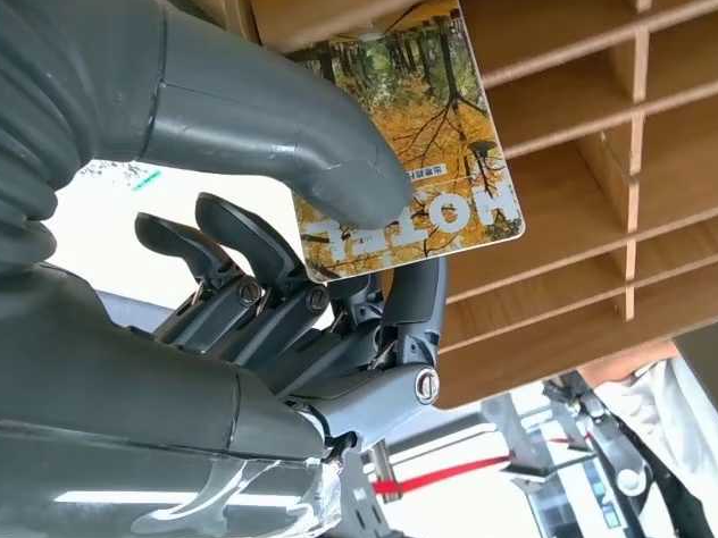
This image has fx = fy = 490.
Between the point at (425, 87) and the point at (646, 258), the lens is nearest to the point at (425, 87).
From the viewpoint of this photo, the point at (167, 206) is 9.7 inches away.
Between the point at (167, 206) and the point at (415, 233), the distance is 6.0 inches.
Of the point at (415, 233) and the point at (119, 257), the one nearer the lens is the point at (415, 233).
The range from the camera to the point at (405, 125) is 5.6 inches.
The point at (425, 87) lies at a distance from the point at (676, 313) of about 6.9 inches.
